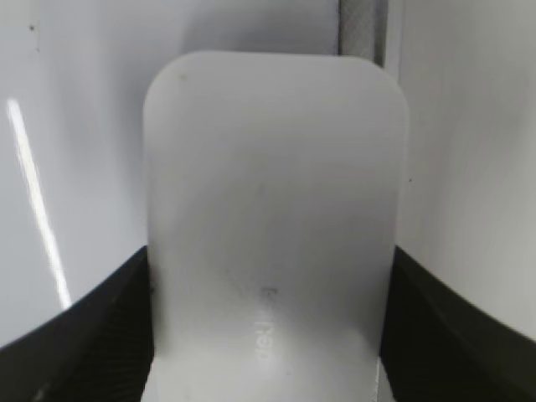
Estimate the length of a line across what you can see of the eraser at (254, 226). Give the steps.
Actual size ~ 6.2 cm
Edges: (148, 226), (394, 226)
Size in the image = 394 - 148 = 246 px
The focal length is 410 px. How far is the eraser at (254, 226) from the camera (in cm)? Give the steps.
Distance from the camera = focal length * actual size / size in the image = 410 * 6.2 / 246 = 10.3 cm
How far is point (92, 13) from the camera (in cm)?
13.5
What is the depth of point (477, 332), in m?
0.08
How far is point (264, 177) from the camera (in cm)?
10.0
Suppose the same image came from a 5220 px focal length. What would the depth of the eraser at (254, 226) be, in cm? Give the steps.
Distance from the camera = focal length * actual size / size in the image = 5220 * 6.2 / 246 = 131.6 cm
